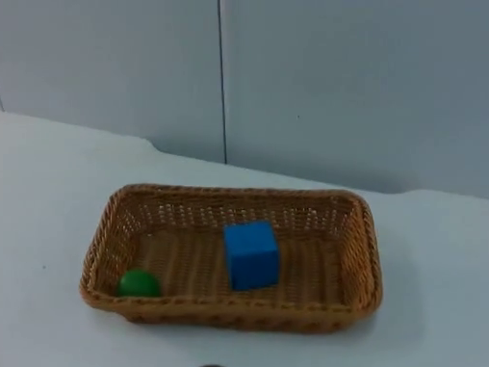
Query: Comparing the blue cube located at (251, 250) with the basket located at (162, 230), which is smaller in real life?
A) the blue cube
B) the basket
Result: A
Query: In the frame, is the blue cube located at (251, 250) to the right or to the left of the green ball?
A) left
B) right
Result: B
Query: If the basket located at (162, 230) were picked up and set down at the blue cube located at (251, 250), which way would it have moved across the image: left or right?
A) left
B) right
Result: B
